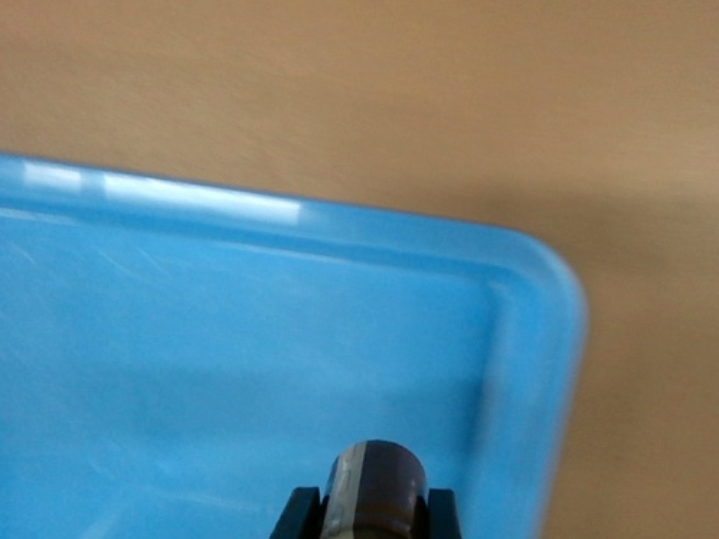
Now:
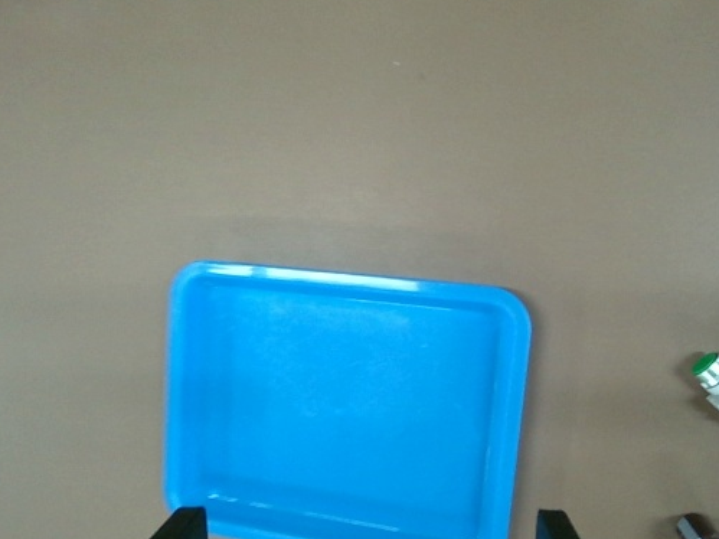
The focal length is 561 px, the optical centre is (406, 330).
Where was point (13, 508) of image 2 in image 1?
out of view
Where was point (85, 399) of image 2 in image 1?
out of view
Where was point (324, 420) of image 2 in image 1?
[138, 479]
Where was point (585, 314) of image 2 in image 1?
[667, 291]
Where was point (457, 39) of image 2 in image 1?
out of view
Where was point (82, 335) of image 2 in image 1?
out of view
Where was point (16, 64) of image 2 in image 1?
out of view
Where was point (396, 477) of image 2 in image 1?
out of view
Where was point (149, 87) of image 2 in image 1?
out of view
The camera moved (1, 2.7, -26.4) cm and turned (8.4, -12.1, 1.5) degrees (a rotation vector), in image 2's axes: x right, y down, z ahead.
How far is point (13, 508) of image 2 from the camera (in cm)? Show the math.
In image 1: out of view, so can't triangulate
Estimated depth: about 61.4 cm
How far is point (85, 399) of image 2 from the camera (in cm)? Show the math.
In image 1: out of view, so can't triangulate
Estimated depth: about 58.3 cm
